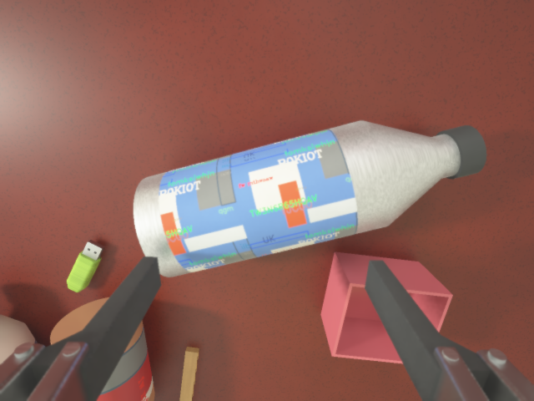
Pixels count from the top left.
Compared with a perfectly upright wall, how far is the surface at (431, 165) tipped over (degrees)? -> 62
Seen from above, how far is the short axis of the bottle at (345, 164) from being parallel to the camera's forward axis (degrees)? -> 15
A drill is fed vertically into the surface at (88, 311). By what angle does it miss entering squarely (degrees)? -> 90
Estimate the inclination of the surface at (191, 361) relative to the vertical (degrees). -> 89
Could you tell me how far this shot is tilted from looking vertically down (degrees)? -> 17
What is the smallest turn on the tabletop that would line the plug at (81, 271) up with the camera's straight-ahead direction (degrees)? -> 31
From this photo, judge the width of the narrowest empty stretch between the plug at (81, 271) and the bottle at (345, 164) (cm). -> 6.6
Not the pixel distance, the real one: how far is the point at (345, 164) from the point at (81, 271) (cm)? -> 21.5
